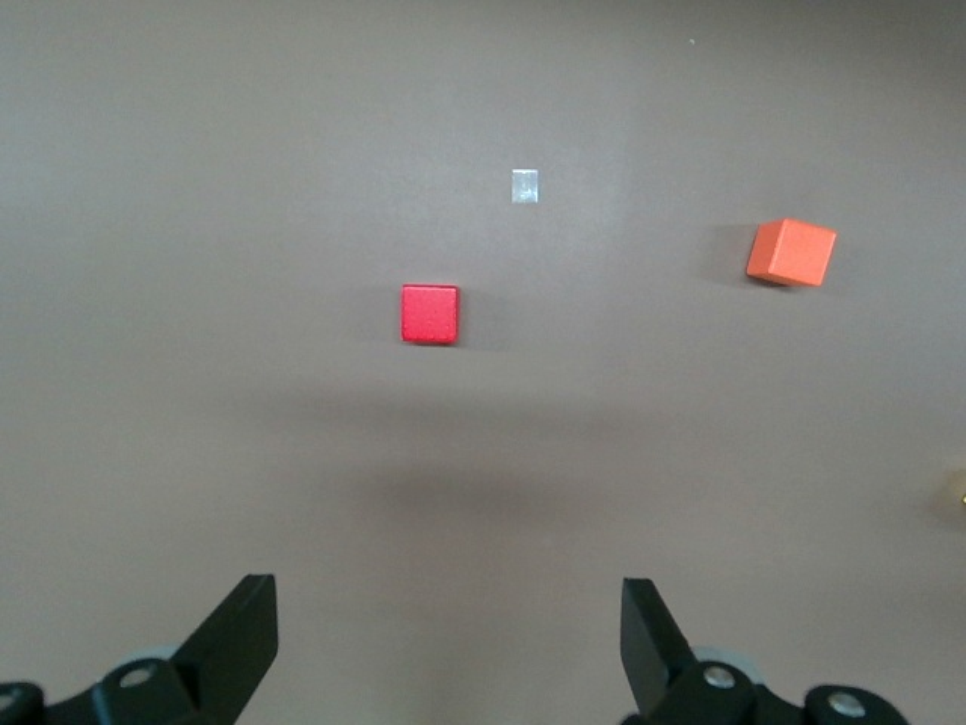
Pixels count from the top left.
Query: How big is the sideways gap from the hand to the red block @ (430, 314), and which way? Reply in plain English.
Result: The TCP must translate sideways to align with the red block @ (430, 314), by 39 mm to the left.
Query: How far forward, along the gripper's axis, is the red block @ (430, 314) from the tips of the jaws? Reply in plain English.
Result: The remaining forward travel before the fingers are even with the red block @ (430, 314) is 349 mm.
Query: Looking at the wrist feed, should the fingers be moved up or down to point at the red block @ (430, 314)? Reply in plain English.
Result: Aiming the end effector at the red block @ (430, 314) requires, in the camera image, a move up.
